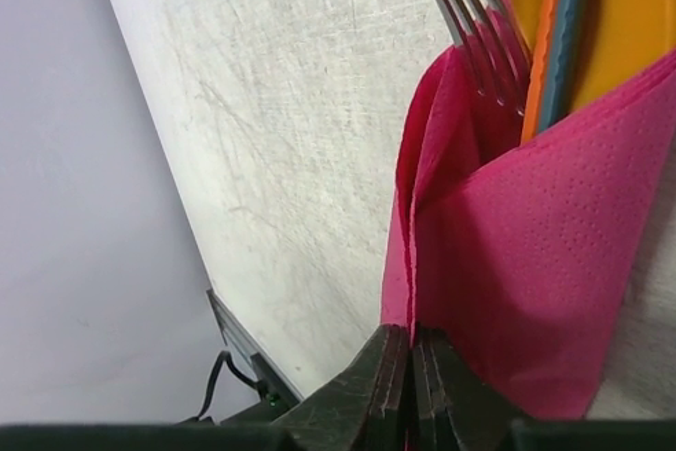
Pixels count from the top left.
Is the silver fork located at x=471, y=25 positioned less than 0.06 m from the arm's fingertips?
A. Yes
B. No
B
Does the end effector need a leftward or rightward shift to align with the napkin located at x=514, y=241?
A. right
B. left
A
